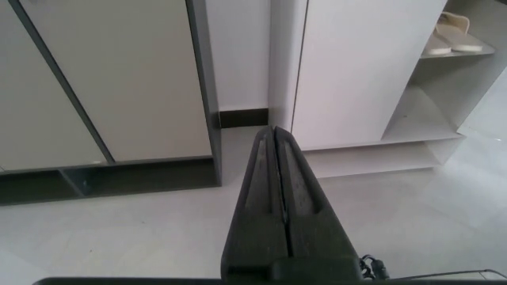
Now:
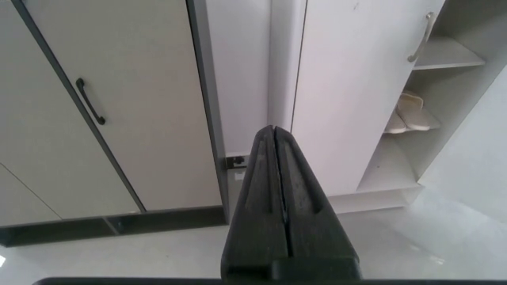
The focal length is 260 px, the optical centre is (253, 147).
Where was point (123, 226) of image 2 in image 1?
[89, 187]
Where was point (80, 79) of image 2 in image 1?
out of view
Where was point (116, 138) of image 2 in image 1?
[56, 28]
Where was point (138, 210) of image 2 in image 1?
[104, 161]
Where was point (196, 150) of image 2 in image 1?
[173, 57]
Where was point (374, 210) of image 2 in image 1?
[399, 173]
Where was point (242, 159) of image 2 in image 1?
[239, 116]
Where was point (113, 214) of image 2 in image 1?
[72, 165]
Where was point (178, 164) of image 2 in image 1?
[151, 81]
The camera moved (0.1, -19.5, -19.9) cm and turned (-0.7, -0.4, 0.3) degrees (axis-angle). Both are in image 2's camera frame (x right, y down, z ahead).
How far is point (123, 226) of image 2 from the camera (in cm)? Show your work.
Same point in image 1: (89, 187)
Lens distortion: small
Without the rotation = (89, 187) rotated by (0.7, 0.4, -0.3) degrees = (92, 184)
Disparity in y = 184 − 226 = -42 px
Pixels from centre = 184 − 147 = 37 px
Depth = (focal length × move down − pixels from centre × move ahead) ÷ disparity = (260 × (-19.5) − 37 × (-19.9)) ÷ (-42) = (-5070 − (-736.3)) ÷ (-42) = -4333.7 ÷ (-42) = 103.2 cm
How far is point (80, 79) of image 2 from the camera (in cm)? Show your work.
Same point in image 1: out of view, so can't triangulate
Depth ≈ 52.4 cm
